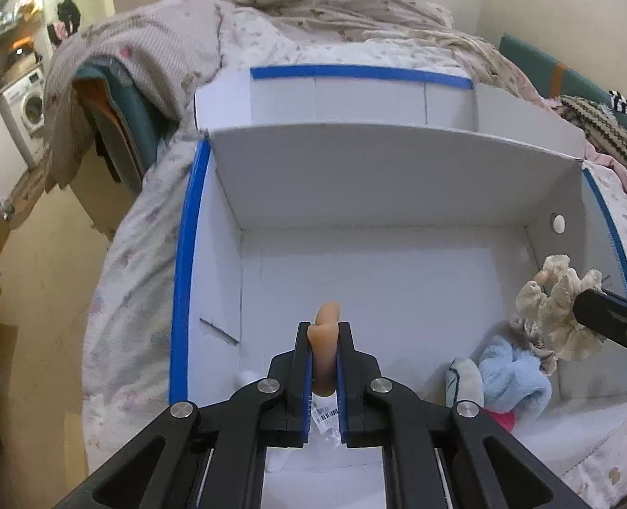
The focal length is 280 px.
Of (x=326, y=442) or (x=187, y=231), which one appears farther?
(x=326, y=442)

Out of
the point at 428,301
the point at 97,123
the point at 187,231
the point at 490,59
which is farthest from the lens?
the point at 490,59

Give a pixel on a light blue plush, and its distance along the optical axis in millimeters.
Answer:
(509,379), 148 millimeters

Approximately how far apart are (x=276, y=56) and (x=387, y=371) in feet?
2.679

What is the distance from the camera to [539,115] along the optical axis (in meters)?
0.222

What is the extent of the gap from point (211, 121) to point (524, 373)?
11.10 inches

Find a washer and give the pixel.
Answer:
[32, 101]

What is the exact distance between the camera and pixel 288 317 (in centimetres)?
23.2

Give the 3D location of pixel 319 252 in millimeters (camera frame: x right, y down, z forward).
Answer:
(5, -2, 257)

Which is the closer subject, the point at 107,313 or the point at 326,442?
the point at 326,442

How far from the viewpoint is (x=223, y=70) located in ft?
1.565

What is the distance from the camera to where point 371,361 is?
0.298ft

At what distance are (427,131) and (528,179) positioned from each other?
129 mm

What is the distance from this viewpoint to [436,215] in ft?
0.821

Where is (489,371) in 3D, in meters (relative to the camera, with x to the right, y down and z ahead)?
(0.129, 0.086, 0.166)

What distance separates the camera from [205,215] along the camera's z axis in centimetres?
15.7

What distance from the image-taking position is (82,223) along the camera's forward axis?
0.995 metres

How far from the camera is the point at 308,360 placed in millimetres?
95

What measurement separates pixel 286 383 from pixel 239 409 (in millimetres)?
19
